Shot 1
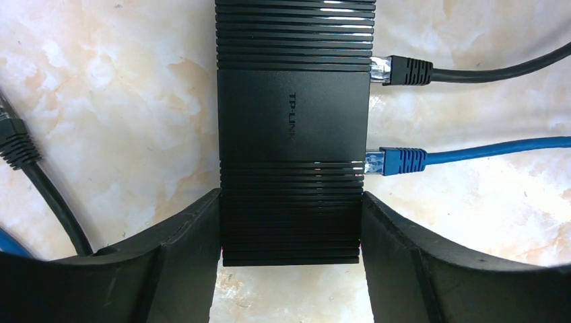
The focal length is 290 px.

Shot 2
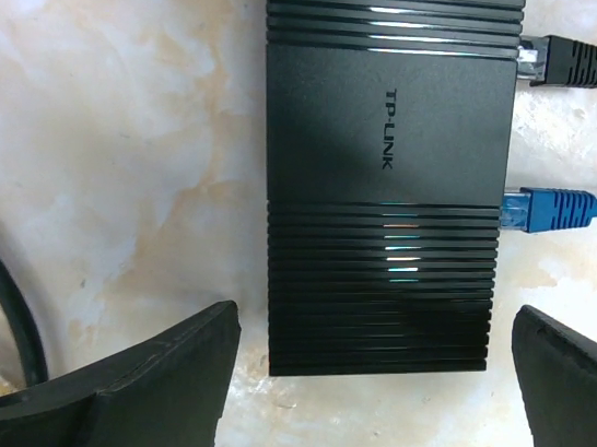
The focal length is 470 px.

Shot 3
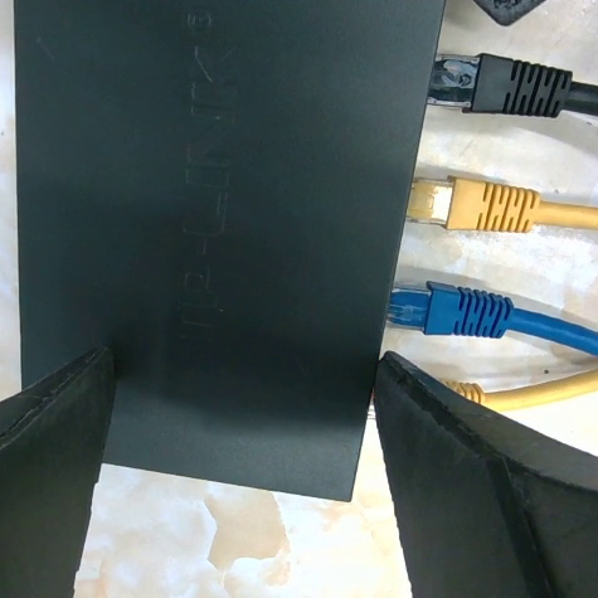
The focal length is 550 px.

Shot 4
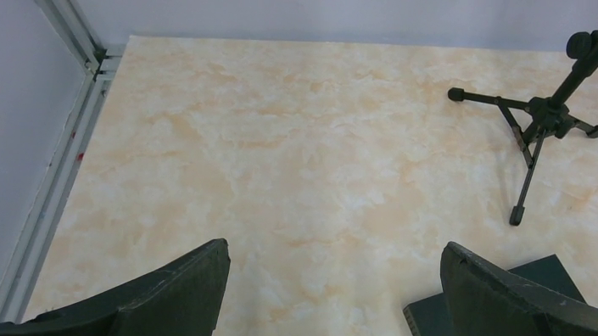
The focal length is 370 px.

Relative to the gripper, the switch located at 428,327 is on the right.
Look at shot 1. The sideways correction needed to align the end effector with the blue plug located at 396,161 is five centimetres right.
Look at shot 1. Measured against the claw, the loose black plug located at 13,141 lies left.
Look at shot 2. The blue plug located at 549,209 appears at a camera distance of fourteen centimetres.
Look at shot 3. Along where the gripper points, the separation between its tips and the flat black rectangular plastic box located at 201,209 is two centimetres.
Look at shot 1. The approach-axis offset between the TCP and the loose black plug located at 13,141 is one centimetre.
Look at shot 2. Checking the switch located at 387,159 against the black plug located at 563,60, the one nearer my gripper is the switch.
